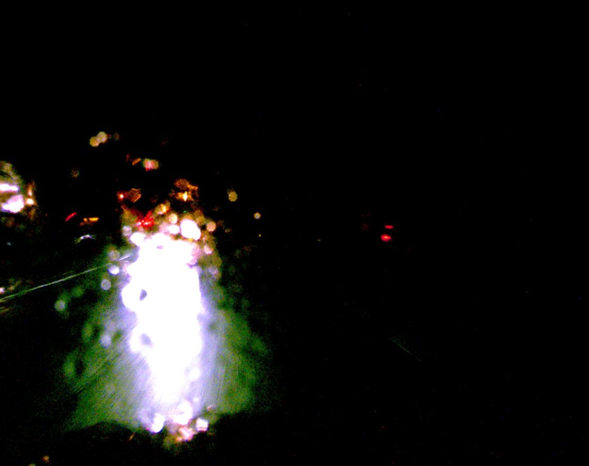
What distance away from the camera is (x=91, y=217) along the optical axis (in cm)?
5396

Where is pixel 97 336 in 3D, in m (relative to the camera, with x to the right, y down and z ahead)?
(-2.89, 1.48, 6.78)

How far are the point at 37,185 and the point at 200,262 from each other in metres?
20.8

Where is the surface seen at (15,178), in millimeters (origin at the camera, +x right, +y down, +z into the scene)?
(-20752, -3901, 33750)

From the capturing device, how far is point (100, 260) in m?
22.5

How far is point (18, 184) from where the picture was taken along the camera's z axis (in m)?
34.1

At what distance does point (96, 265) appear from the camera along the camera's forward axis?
2254cm

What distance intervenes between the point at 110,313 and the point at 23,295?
458 centimetres

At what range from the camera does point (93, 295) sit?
11.4 metres

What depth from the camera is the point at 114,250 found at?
28485mm

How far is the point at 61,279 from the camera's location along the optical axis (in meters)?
14.9

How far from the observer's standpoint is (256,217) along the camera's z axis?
147ft

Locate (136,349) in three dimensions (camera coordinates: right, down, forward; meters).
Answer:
(-2.13, 1.52, 6.26)

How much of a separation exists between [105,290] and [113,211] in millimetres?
16338

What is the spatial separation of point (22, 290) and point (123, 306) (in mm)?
4621

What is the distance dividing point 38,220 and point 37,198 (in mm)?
1712

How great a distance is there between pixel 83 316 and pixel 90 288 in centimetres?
444

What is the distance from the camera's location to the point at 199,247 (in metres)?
24.5
